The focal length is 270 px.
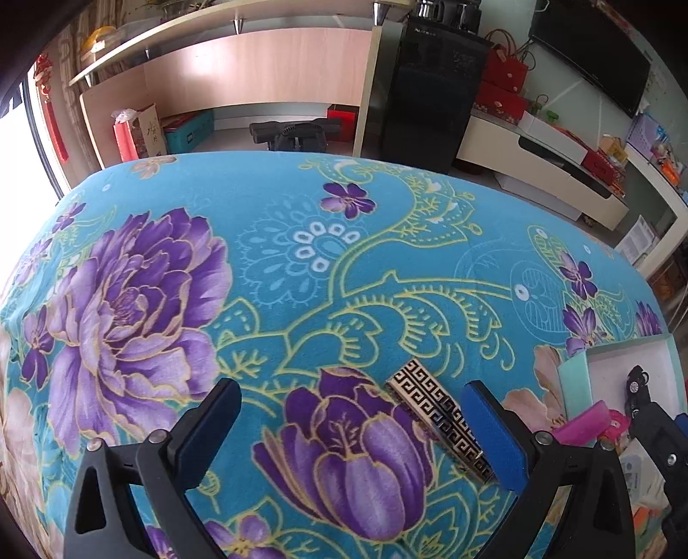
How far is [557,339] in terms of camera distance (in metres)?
0.16

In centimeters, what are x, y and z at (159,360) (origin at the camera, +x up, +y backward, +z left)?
(-3.4, -12.5, 11.3)

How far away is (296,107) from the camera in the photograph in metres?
1.12

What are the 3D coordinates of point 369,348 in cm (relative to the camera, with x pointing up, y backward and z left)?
(-2.6, -14.7, -1.2)

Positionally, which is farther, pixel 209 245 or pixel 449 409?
pixel 209 245

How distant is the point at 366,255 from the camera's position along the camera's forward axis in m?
0.18

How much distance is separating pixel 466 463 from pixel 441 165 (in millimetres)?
1202

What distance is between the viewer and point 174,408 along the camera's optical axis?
11.2 cm

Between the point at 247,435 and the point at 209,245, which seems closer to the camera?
the point at 247,435

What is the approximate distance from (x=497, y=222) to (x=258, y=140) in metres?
1.06

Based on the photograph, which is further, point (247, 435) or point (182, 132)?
point (182, 132)

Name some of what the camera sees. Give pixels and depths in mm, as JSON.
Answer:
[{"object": "flat black-and-gold patterned bar", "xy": [434, 413], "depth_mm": 118}]

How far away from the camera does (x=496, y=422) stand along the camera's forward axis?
0.251 feet

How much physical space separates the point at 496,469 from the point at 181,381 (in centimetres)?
15.5

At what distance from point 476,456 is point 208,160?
1.154 feet

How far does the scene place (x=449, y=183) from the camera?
0.24 metres

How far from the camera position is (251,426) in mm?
116

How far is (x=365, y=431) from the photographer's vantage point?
125 millimetres
